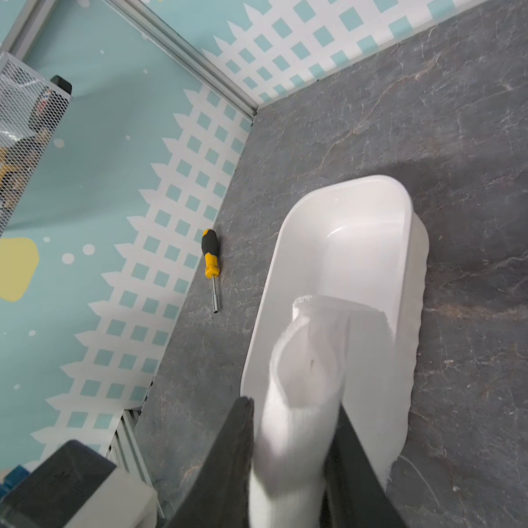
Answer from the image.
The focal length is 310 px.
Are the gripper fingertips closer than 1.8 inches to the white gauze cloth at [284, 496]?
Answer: yep
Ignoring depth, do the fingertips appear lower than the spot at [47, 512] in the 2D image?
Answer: nope
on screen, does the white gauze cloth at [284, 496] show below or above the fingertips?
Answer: below
